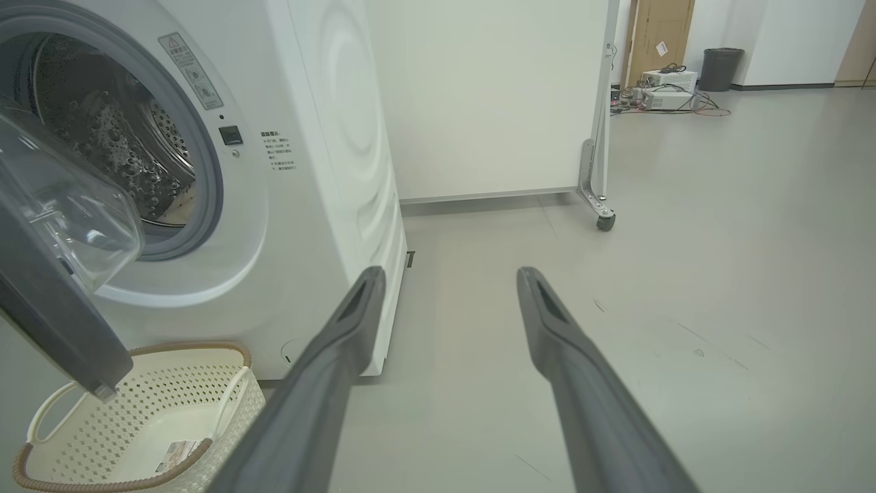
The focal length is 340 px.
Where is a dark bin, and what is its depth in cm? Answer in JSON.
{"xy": [722, 59], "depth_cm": 228.3}
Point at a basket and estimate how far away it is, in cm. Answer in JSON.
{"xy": [150, 440], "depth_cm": 57.7}
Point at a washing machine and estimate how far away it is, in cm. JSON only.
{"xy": [208, 96], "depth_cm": 37.1}
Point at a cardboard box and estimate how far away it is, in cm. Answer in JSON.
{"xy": [658, 24], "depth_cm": 240.9}
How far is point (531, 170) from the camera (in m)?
1.06
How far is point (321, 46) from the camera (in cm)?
44.0
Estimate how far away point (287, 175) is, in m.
0.41
